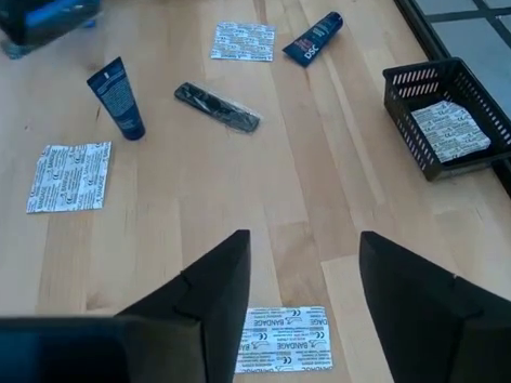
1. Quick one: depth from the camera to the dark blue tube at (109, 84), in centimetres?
Around 37.0 cm.
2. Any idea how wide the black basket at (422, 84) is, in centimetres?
Around 11.7 cm.
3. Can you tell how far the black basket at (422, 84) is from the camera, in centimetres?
Around 46.8 cm.
